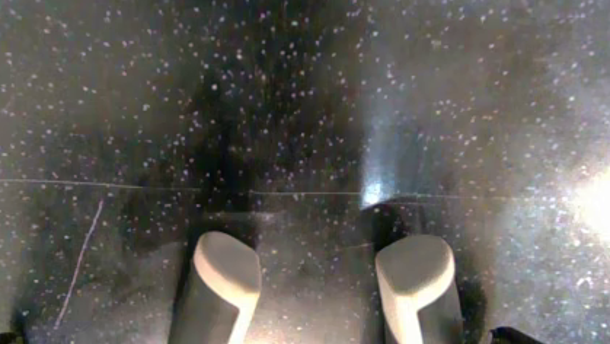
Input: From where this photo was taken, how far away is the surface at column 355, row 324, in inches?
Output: Approximately 3.9 in
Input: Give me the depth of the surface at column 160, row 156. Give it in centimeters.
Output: Approximately 8.0 cm
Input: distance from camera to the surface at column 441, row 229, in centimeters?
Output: Approximately 9.4 cm
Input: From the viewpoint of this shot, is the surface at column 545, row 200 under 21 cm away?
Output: Yes
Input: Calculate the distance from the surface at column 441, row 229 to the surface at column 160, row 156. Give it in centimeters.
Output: Approximately 5.4 cm
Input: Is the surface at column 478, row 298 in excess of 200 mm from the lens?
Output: No
